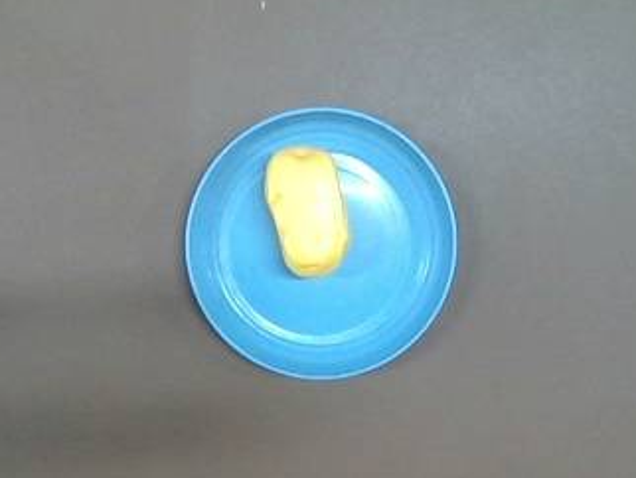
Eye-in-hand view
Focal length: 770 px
Is the statement that the plate near [338, 324] outsizes the yellow potato in real life untrue?
no

Suppose the right arm holds the plate near [338, 324] and the left arm holds the yellow potato, each across its width. Which arm has its fingers farther apart, right arm or left arm?
right arm

